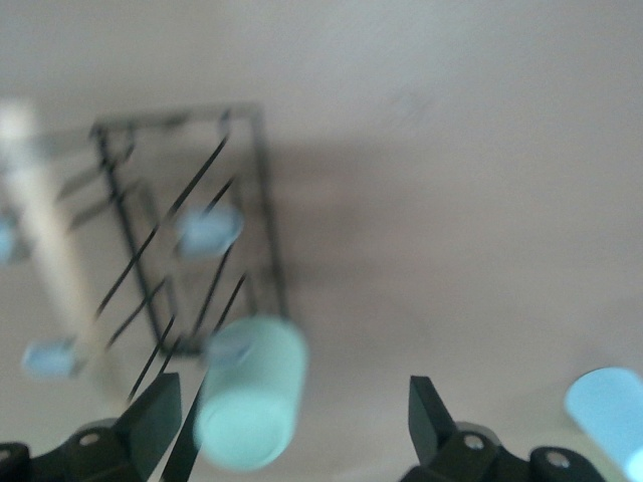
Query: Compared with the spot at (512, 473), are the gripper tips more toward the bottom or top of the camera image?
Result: Top
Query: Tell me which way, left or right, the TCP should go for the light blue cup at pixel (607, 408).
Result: right
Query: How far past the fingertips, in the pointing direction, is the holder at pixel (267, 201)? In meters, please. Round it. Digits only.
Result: 0.18
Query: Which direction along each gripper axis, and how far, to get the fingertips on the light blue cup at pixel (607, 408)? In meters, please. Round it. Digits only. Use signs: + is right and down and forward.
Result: [0.28, 0.12, 0.19]
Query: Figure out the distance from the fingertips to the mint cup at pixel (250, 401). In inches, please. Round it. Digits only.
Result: 3
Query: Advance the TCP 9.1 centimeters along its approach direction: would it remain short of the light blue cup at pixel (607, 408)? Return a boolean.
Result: True
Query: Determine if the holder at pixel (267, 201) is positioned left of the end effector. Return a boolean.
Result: True
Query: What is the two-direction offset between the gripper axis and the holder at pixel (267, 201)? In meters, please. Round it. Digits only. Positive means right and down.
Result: [-0.04, -0.07]
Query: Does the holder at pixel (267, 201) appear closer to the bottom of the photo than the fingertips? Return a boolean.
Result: False
